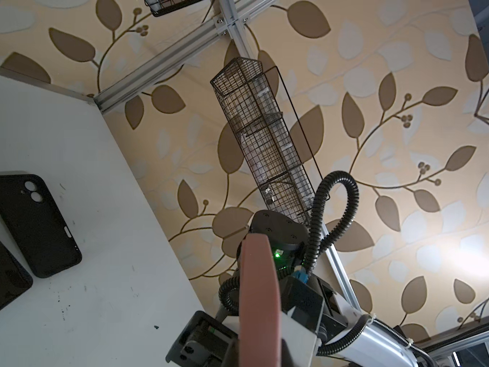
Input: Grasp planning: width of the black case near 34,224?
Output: 3.0 in
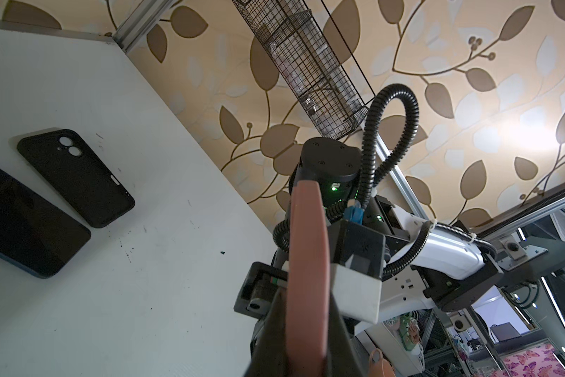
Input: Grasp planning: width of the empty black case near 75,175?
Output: 3.1 in
